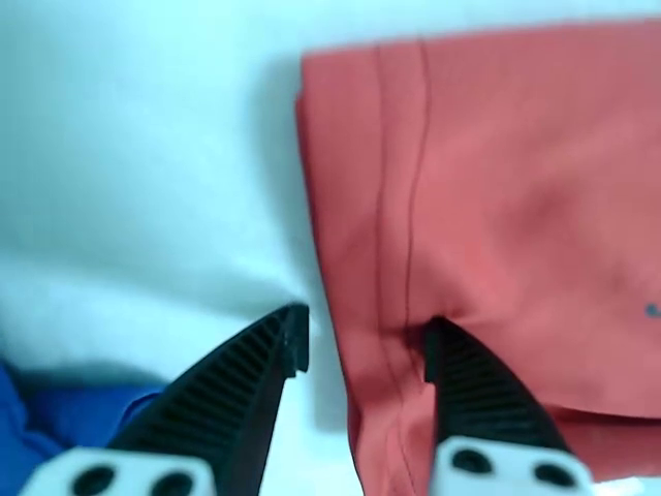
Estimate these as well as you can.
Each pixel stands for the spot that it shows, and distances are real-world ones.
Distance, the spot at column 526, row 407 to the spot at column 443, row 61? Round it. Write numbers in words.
seven centimetres

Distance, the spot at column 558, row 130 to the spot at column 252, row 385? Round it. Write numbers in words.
nine centimetres

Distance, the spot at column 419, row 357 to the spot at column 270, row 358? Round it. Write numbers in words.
five centimetres

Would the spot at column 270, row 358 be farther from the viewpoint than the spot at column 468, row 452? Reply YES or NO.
YES

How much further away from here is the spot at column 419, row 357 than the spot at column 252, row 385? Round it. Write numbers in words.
four centimetres

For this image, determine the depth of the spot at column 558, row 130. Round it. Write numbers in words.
ten centimetres

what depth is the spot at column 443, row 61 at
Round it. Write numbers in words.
ten centimetres

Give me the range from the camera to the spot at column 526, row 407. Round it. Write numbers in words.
nine centimetres

